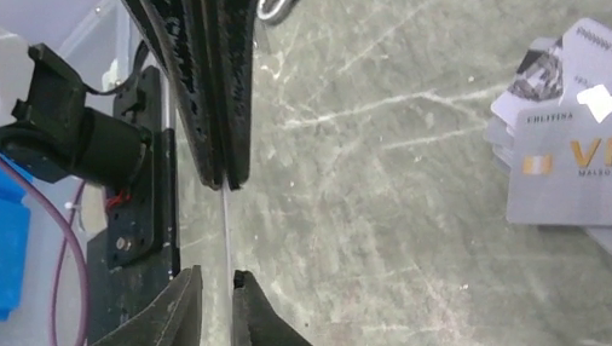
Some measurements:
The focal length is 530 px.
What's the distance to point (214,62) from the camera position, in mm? 105mm
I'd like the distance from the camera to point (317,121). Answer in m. 0.36m
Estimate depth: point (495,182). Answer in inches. 11in
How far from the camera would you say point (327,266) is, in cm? 32cm
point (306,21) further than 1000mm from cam no
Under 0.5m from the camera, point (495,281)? yes
